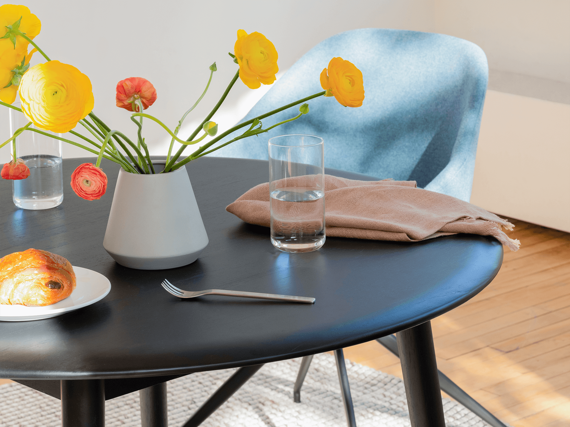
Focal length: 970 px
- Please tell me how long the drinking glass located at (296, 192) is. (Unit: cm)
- Best guess, 14.2 cm.
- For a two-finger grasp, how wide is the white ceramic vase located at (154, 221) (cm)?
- 12.2 cm
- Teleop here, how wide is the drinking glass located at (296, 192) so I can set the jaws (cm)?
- I'd estimate 6.5 cm.
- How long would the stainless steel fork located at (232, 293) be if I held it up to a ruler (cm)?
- I'd put the stainless steel fork located at (232, 293) at 16.6 cm.
